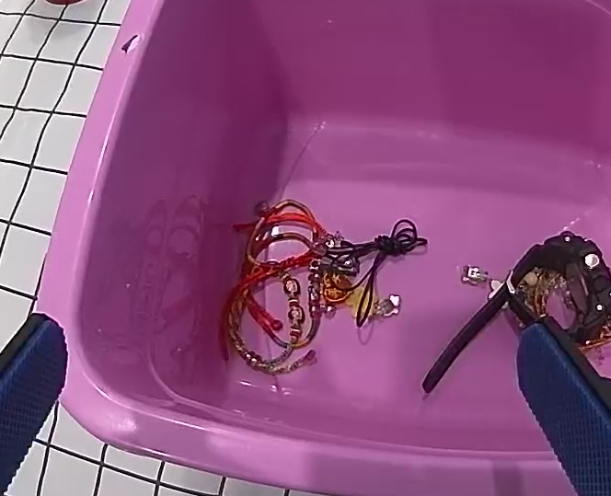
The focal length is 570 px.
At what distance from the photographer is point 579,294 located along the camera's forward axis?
0.312m

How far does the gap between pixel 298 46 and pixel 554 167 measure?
0.677 feet

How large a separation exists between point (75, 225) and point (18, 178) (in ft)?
0.837

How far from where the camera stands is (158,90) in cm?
21.4

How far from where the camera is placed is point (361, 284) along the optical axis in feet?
1.178

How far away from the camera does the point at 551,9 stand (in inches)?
10.76

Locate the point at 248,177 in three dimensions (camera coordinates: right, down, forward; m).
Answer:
(-0.037, -0.046, 0.367)

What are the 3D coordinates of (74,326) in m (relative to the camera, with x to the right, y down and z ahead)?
(-0.071, 0.026, 0.165)

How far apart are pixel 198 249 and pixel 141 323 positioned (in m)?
0.079

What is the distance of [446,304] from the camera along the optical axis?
355 mm

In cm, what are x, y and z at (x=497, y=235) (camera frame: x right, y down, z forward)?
(13.0, -0.6, 36.9)

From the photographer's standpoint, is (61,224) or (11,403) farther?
(61,224)

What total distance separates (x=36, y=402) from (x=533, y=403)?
9.8 centimetres

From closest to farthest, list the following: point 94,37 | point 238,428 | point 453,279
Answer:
1. point 238,428
2. point 453,279
3. point 94,37

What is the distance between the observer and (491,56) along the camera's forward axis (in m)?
0.315

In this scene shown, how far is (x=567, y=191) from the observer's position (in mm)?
379

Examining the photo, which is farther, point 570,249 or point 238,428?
point 570,249

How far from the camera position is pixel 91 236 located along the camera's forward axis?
0.575 feet

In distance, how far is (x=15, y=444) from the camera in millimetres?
88

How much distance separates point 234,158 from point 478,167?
0.568ft

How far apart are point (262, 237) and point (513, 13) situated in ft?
0.686

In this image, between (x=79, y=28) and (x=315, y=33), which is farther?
(x=79, y=28)

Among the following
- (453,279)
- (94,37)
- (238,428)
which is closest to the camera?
(238,428)
